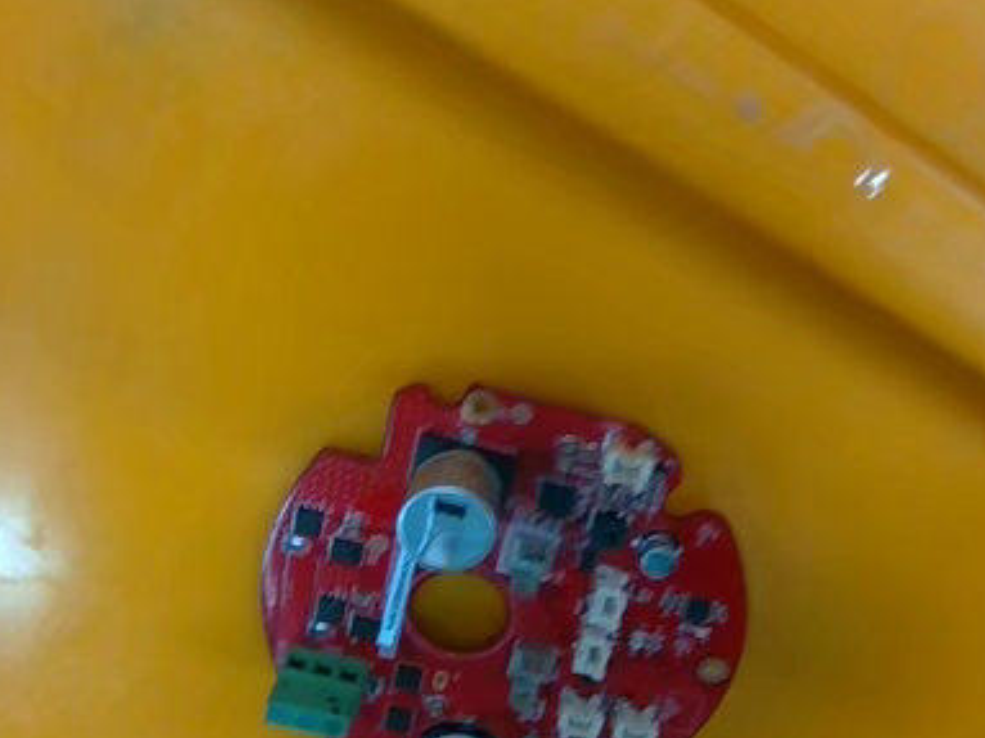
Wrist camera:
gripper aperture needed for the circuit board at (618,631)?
About 9.1 cm
